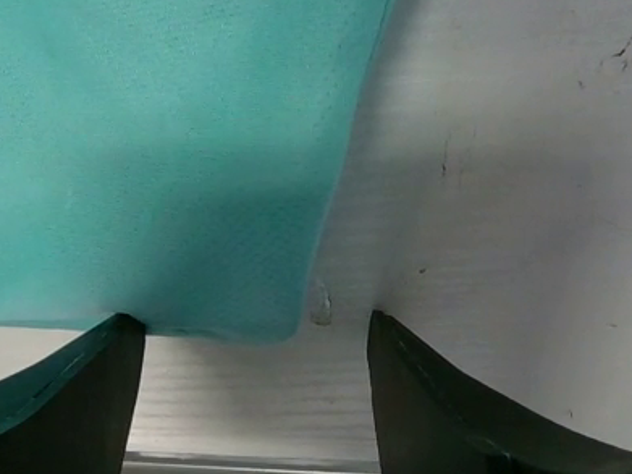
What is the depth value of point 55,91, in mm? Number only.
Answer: 126
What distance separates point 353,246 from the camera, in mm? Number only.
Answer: 139
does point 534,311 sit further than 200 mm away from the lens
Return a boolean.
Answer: false
